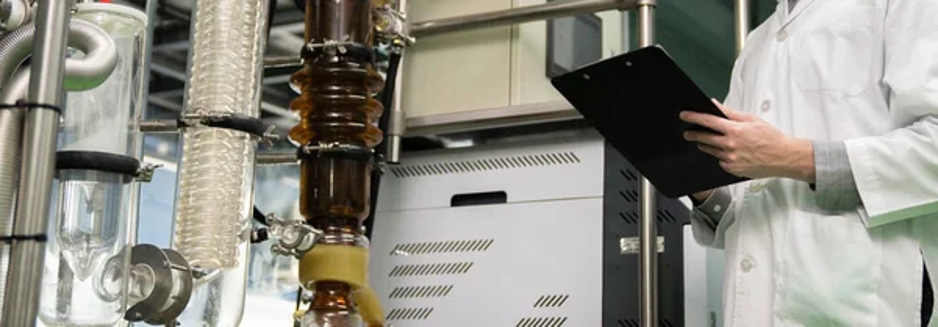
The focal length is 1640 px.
Could you estimate how far the black clipboard is from the camera? Maybe 253 cm.
